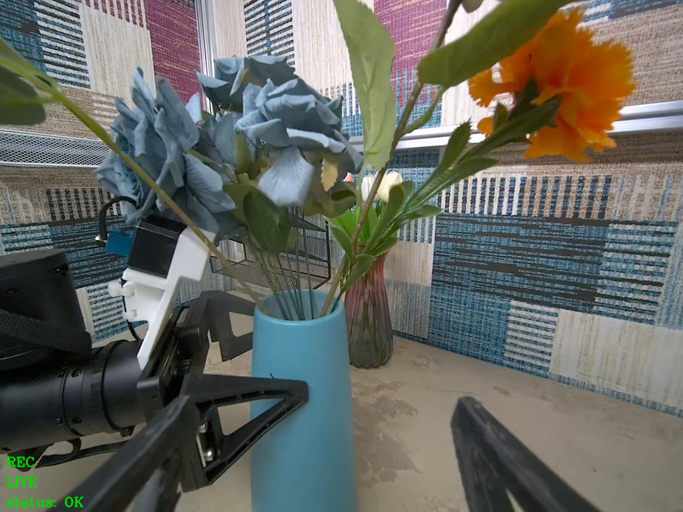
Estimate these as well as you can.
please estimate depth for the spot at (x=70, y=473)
Roughly 0.321 m from the viewpoint.
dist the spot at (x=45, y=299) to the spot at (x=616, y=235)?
Close to 0.665 m.
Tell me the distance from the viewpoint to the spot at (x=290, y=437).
Somewhere near 0.207 m.
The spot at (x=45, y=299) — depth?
The spot at (x=45, y=299) sits about 0.172 m away.
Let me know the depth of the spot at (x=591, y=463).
Depth: 0.356 m.
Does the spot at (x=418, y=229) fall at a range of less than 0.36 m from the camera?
no
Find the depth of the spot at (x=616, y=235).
Approximately 0.458 m.
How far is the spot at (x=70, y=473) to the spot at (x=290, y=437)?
Just about 0.325 m.
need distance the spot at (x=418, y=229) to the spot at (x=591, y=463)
Estimated: 0.399 m.
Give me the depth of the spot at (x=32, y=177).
0.528 m, roughly.
